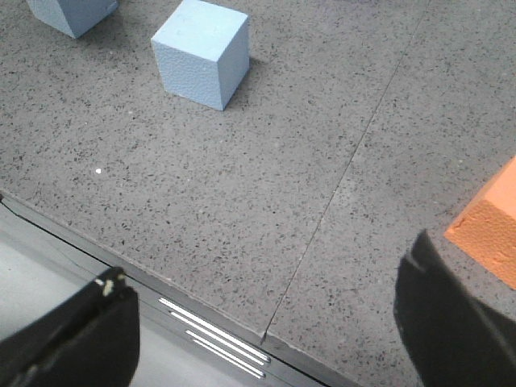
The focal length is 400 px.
- The orange cube seen at (482, 230) — how far ahead of the fingertips along the approach axis in cm? Leave out the unit.
= 14.0
- how much do we shift the wrist sideways to center the fingers on the orange cube seen at (482, 230)
(Unit: cm) Leave out the unit. Use signs: + is right.
= 14.6
